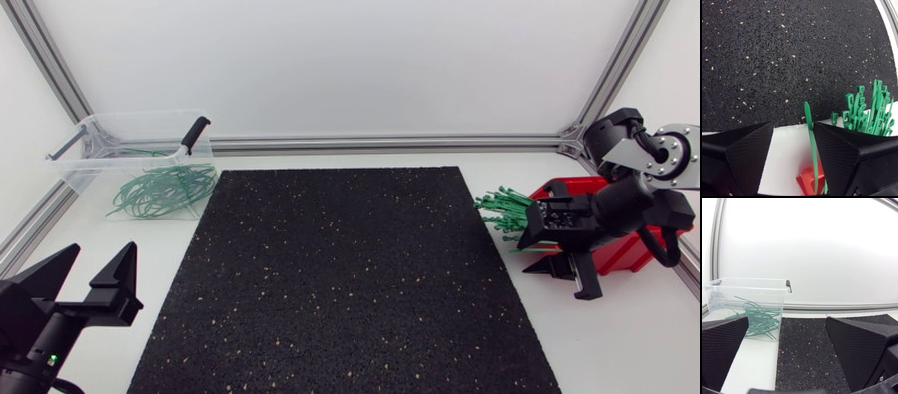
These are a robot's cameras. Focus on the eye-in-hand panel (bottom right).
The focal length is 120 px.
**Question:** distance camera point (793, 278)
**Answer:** 60.7 centimetres.

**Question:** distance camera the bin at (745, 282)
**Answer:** 46.0 centimetres.

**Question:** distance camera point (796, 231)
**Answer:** 54.0 centimetres.

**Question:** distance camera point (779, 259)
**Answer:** 57.1 centimetres.

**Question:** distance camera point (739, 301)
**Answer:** 31.0 centimetres.

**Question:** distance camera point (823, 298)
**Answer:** 65.7 centimetres.

